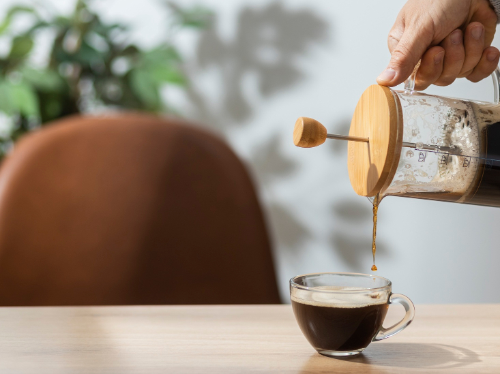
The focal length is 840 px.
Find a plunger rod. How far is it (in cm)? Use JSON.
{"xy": [316, 133], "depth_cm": 65.9}
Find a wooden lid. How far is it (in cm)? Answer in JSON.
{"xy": [380, 144], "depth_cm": 64.7}
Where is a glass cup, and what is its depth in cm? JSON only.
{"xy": [345, 310], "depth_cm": 64.8}
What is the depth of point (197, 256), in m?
1.078
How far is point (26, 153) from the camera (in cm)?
103.0
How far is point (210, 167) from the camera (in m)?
1.102
